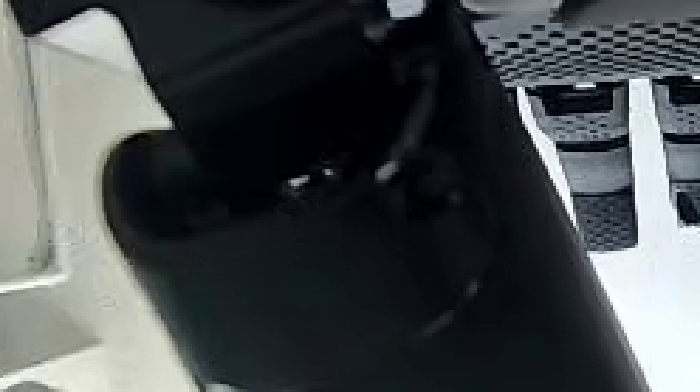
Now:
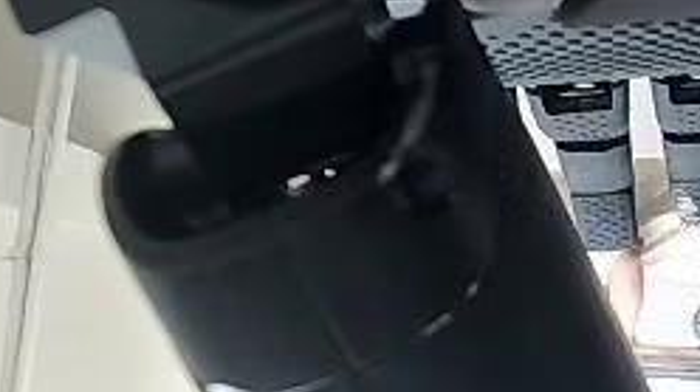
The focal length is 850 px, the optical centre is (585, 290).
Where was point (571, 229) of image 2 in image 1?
on the gripper
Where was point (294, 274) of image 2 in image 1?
on the gripper
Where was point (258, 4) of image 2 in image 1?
on the gripper
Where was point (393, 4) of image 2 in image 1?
on the gripper
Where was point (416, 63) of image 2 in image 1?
on the gripper
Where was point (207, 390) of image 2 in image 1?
on the gripper
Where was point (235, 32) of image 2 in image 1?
on the gripper
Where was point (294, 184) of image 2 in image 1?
on the gripper
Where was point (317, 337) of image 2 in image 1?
on the gripper
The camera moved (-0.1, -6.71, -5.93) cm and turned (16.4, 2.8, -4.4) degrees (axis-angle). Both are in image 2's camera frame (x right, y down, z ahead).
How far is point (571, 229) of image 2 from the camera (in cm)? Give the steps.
In image 1: it moves with the camera, so can't triangulate
Estimated depth ≈ 6.7 cm
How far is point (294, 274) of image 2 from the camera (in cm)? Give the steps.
In image 1: it moves with the camera, so can't triangulate
Estimated depth ≈ 5.5 cm
